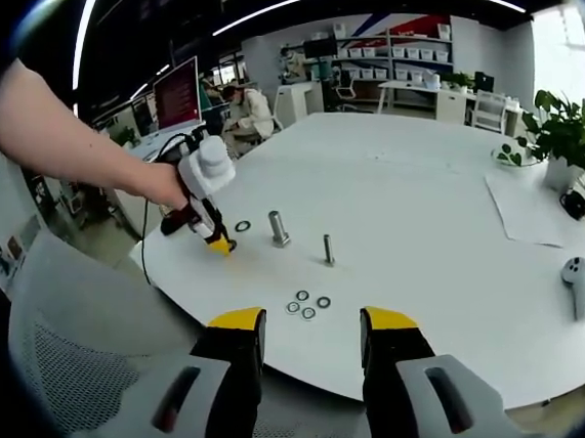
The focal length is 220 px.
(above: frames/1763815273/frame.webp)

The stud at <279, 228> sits 37.0cm from the camera.
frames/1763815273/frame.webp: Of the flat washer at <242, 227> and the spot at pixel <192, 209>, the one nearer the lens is the spot at pixel <192, 209>.
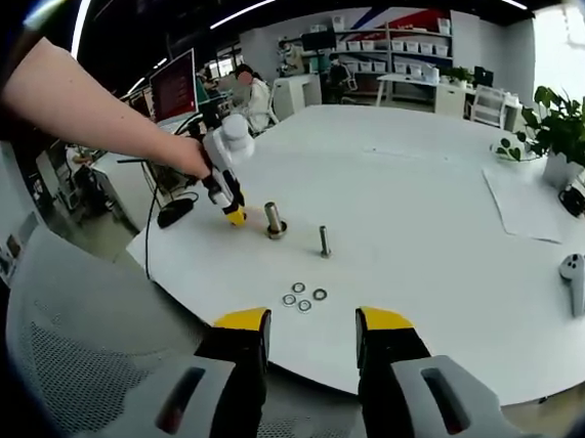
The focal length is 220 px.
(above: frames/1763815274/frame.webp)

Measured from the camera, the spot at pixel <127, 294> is 34.6cm away.
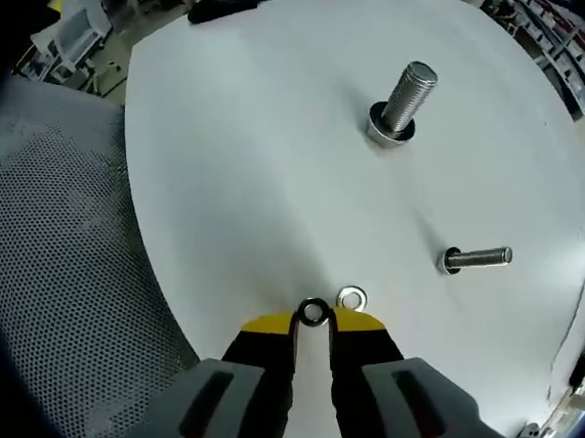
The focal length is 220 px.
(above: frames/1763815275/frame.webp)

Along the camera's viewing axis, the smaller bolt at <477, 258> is 8.5cm out.
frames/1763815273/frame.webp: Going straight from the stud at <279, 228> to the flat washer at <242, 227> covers 12.2cm.
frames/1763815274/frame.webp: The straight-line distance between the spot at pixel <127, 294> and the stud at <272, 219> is 36.6cm.
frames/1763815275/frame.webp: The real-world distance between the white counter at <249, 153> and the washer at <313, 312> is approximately 11.4cm.
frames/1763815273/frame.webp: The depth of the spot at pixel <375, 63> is 402.9cm.
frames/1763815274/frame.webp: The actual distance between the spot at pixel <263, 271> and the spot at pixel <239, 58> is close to 656.7cm.
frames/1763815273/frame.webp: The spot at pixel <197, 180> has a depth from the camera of 27.9cm.
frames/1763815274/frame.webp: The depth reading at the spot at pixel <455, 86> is 193.9cm.
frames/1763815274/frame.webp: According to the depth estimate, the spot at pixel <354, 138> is 68.0cm from the camera.
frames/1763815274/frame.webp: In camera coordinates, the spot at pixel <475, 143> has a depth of 54.4cm.
